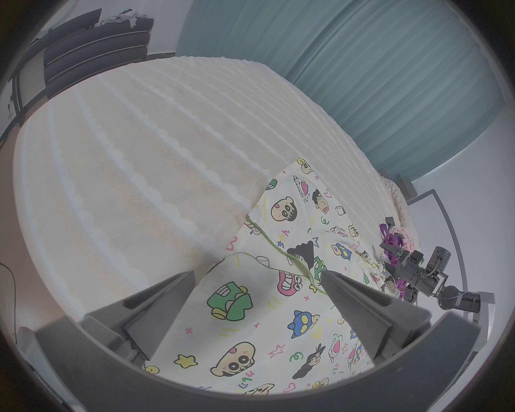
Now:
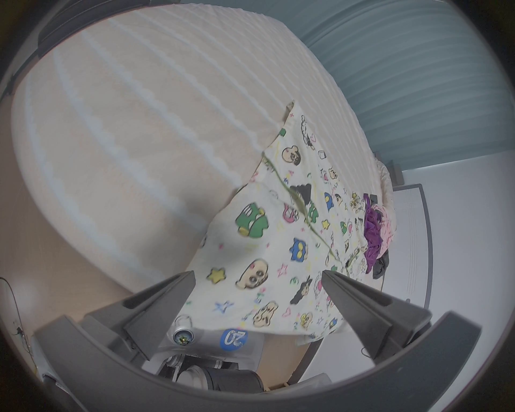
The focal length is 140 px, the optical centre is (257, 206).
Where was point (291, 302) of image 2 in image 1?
[295, 377]
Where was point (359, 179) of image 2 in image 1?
[370, 205]
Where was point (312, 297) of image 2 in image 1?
[326, 363]
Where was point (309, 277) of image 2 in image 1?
[320, 345]
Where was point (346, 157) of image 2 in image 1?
[351, 185]
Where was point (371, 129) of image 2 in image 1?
[371, 149]
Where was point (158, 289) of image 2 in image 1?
on the gripper
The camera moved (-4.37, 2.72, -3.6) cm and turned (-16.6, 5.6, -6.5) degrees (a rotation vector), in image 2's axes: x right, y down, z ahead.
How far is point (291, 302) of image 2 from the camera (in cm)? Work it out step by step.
Same point in image 1: (295, 377)
Lens distortion: too large to triangulate
Estimated depth ≈ 21.8 cm
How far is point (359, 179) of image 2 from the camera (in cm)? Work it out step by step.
Same point in image 1: (370, 205)
Lens distortion: too large to triangulate
Estimated depth ≈ 55.5 cm
